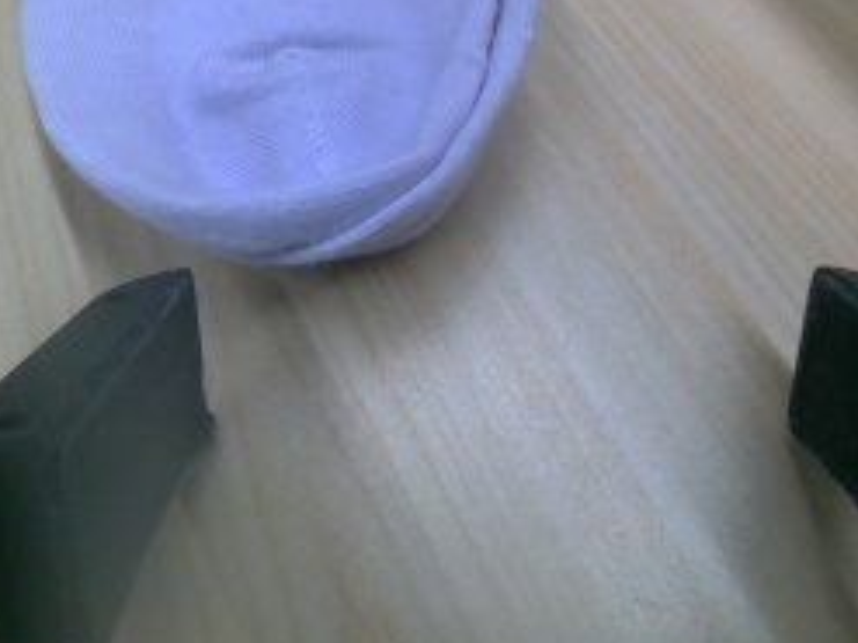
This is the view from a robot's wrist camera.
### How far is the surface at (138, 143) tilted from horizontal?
26°

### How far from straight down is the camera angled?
24°

